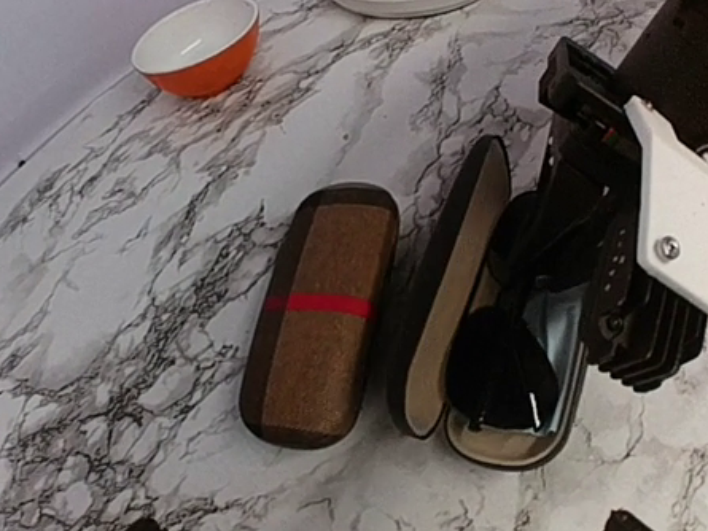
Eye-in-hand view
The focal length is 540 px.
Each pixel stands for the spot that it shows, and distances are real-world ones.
1. Length of the straight line joining point (104, 64) and point (457, 88)?
383 millimetres.
2. Length of the straight line joining point (669, 207) and point (656, 267)?
21 millimetres.
3. Length of the straight line joining point (217, 301) and point (498, 434)?
187 millimetres.
